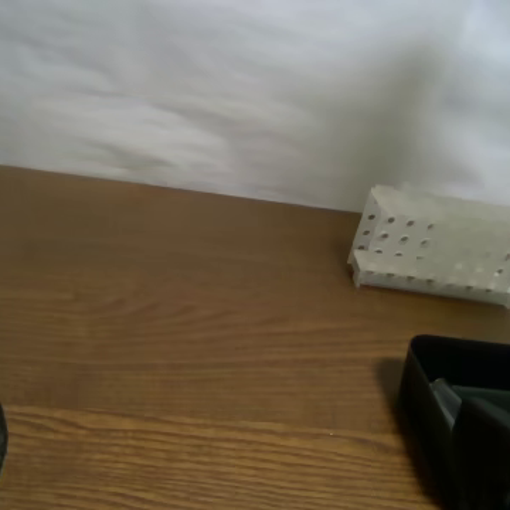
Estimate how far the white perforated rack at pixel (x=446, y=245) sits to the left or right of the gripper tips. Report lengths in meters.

0.217 meters right, more or less.

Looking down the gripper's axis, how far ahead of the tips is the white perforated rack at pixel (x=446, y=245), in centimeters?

About 36.2 centimeters.

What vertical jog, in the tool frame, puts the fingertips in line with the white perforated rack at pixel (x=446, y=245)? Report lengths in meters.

You'd move 0.124 meters down.

